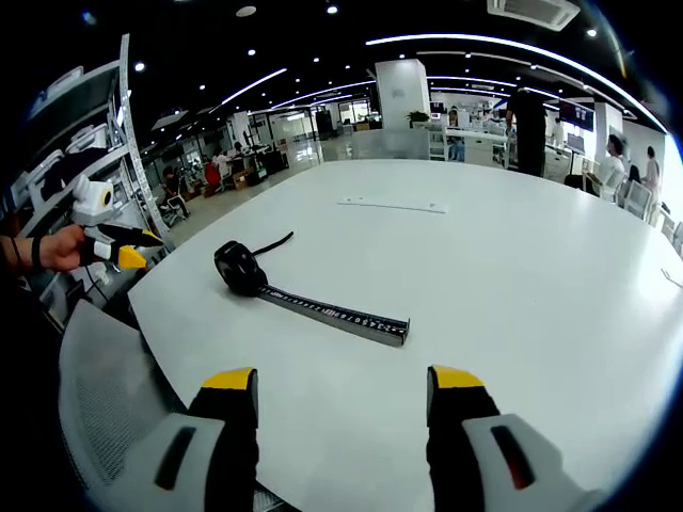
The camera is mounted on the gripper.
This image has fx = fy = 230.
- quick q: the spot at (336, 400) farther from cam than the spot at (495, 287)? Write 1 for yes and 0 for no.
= 0
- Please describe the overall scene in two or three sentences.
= The photograph shows a white tabletop bearing a black tape measure with its blade partly extended and a thin white strip further back. Two gripper fingers with yellow tips appear at the bottom, and a hand holding a similar device is visible at the left. Behind the table is a large office with a dark ceiling, linear lights, shelving and several people.
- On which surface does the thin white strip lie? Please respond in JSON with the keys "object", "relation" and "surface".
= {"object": "thin white strip", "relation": "on", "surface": "white table"}
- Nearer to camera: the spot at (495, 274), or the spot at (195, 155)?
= spot at (495, 274)
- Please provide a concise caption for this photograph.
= A wide-angle view from a gripper shows a white table in a busy open-plan office.
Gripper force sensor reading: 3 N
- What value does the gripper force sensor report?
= 3 N
